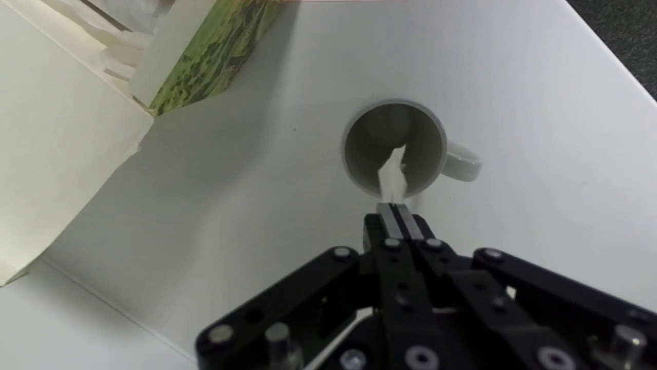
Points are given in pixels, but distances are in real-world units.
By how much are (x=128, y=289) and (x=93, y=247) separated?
6.6 cm

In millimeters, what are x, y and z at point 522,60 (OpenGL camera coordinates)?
(162, 105, -317)

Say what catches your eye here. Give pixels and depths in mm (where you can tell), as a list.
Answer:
- white counter (539, 215): 370 mm
- tea bag (392, 177)
- tea cup (367, 139)

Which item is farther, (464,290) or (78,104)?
(78,104)

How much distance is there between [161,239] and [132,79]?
252mm

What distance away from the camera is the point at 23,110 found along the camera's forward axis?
0.749 ft

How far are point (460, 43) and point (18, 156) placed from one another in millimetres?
328

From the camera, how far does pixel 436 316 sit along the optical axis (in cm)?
9.3

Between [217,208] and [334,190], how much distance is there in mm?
131

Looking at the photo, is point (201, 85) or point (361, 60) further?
point (361, 60)

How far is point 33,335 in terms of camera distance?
46.2cm

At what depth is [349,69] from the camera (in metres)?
0.336

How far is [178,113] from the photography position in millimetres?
371

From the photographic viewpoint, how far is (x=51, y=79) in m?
0.229

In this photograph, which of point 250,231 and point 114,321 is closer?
point 250,231

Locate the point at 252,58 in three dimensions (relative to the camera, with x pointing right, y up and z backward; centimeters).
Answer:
(-7.0, 11.6, -34.2)

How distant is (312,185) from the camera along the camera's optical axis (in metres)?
0.385

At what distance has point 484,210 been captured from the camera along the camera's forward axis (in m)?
0.375
